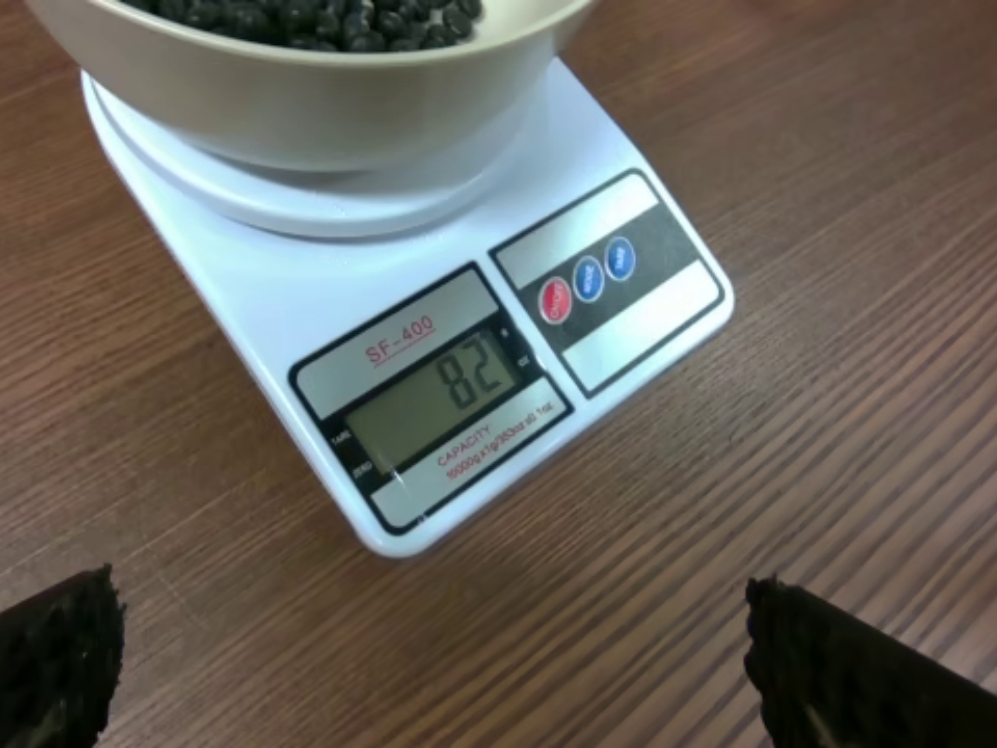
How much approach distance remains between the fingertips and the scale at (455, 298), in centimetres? Around 12.4 centimetres forward.
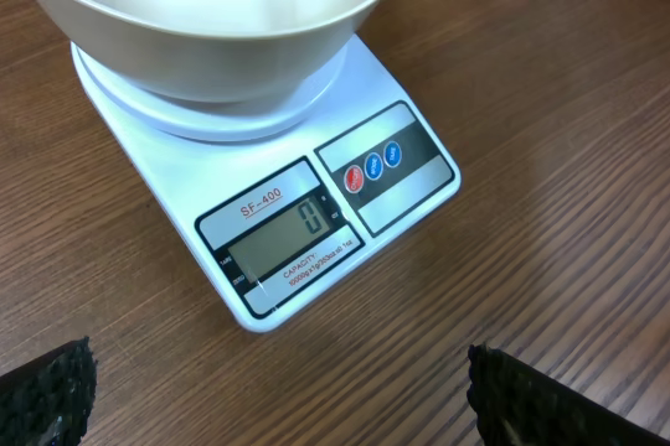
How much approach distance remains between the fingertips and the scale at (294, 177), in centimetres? Around 12.4 centimetres forward.
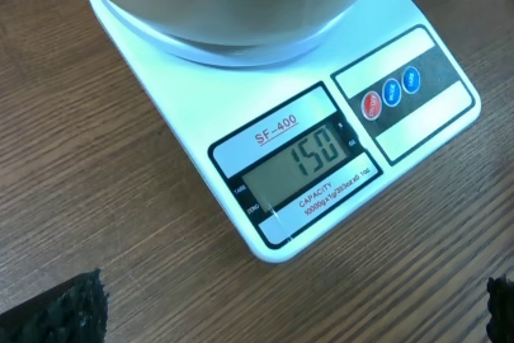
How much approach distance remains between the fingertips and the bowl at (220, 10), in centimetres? Around 7.3 centimetres forward.
